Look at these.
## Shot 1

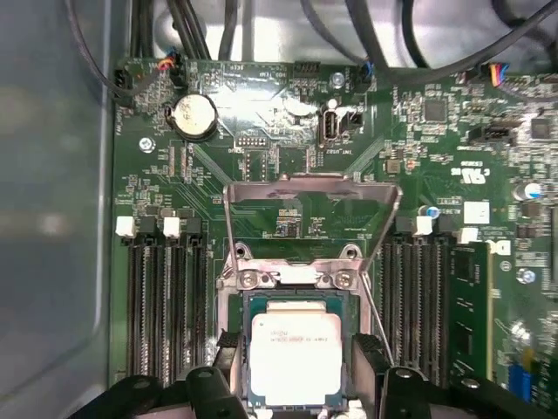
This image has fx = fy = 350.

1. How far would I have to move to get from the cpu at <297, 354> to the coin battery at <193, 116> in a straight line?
Approx. 4.9 inches.
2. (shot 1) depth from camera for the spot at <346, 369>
Approx. 6.6 inches.
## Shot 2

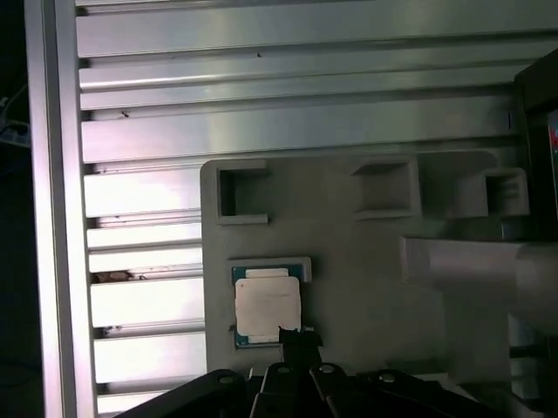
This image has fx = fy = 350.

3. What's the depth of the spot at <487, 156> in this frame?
Approx. 9.9 inches.
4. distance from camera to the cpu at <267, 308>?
Approx. 9.0 inches.
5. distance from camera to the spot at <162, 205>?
Approx. 9.9 inches.
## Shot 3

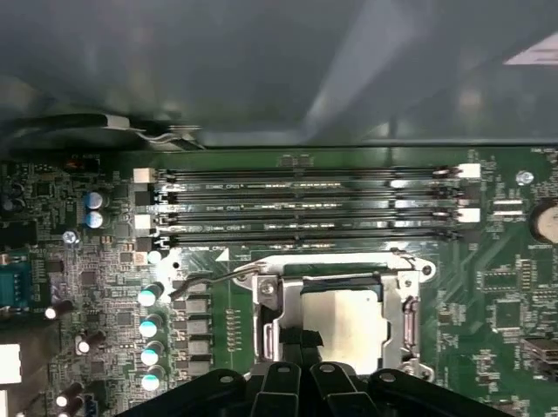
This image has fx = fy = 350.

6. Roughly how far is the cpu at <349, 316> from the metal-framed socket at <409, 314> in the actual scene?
Approx. 1.3 inches.
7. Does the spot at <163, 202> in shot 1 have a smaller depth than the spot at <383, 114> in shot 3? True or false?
False.
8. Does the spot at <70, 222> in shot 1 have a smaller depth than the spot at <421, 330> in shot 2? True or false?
True.
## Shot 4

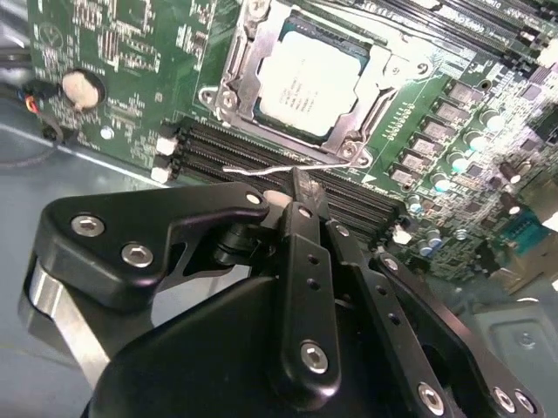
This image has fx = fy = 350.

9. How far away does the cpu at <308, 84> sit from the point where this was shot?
Approx. 6.7 inches.
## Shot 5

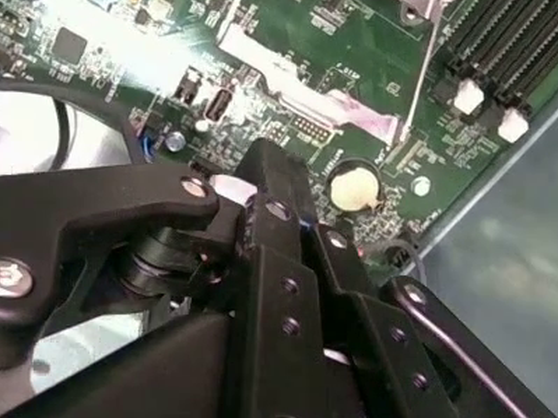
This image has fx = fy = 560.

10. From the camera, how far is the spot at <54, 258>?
Approx. 3.0 inches.
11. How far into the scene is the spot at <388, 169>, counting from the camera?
Approx. 9.1 inches.
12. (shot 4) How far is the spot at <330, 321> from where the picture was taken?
Approx. 3.0 inches.
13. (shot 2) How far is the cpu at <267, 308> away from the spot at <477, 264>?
Approx. 5.1 inches.
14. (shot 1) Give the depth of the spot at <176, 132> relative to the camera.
Approx. 6.8 inches.
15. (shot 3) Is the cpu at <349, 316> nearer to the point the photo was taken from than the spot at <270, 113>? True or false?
False.
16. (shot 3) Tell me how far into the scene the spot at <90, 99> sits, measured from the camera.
Approx. 4.1 inches.
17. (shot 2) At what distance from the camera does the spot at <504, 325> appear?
Approx. 9.8 inches.
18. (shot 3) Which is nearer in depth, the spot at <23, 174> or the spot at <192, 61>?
The spot at <192, 61>.
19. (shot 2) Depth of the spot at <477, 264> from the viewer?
Approx. 6.0 inches.
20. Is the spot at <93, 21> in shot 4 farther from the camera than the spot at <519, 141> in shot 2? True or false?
False.
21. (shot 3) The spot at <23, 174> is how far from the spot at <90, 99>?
Approx. 3.7 inches.
